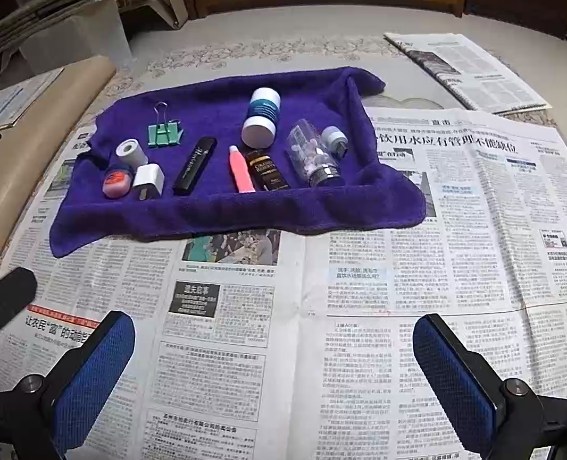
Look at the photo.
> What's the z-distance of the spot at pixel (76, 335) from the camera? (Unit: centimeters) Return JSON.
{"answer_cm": 25.2}
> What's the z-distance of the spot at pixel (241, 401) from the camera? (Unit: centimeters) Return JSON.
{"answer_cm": 21.7}
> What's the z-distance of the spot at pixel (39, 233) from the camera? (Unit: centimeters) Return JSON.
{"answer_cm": 32.9}
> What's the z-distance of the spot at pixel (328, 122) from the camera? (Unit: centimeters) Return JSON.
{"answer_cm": 37.2}
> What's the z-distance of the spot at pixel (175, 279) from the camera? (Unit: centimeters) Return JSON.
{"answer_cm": 28.0}
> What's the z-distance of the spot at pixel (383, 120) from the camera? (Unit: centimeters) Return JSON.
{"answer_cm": 37.4}
